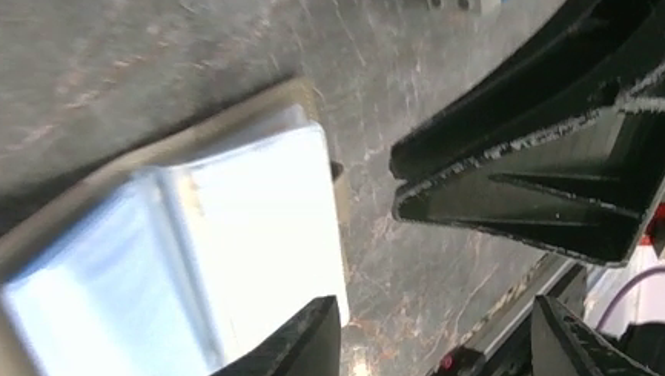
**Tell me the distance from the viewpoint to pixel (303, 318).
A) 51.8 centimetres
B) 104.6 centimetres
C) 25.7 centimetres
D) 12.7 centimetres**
D

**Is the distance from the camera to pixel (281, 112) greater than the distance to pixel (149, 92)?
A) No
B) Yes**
B

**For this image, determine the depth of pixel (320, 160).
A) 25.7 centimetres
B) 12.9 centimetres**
A

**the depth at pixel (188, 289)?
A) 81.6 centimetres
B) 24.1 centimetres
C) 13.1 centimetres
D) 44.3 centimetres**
B

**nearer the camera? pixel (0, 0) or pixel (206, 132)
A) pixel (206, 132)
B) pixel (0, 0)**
B

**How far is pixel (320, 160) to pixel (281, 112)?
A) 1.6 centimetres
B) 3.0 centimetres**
B

